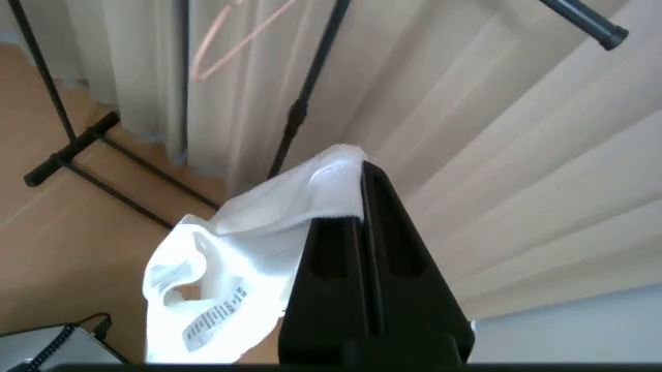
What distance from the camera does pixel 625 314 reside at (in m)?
0.886

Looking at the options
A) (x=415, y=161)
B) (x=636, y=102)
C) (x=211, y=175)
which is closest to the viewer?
(x=636, y=102)

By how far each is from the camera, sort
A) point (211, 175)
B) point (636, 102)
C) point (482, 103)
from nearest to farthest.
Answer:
point (636, 102) → point (482, 103) → point (211, 175)

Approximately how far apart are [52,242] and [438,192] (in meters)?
1.238

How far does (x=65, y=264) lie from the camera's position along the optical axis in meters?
1.077

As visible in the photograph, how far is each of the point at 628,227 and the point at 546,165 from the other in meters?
0.261

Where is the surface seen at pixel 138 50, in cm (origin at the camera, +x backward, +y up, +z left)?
(-104.0, 43.2, 60.2)

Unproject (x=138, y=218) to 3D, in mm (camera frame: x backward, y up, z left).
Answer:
(-1219, -113, 703)

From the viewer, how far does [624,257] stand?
0.850 meters

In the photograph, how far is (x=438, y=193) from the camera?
94.6cm

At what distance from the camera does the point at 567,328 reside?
1009mm

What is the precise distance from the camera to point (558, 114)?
63.8 cm

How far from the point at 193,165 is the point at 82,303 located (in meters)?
0.608

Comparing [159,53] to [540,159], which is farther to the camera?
[159,53]

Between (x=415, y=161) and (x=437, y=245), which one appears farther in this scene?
(x=437, y=245)

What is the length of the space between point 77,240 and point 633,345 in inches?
64.94

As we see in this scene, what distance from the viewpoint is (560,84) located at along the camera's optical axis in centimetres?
59.0

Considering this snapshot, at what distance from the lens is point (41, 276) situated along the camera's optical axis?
103.8cm

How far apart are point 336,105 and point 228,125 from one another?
0.471m

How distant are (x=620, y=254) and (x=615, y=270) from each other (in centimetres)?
5.4

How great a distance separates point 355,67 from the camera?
0.783 m

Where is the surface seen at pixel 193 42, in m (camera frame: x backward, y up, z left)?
(-0.868, 0.378, 0.355)

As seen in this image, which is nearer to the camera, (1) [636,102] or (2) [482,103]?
(1) [636,102]
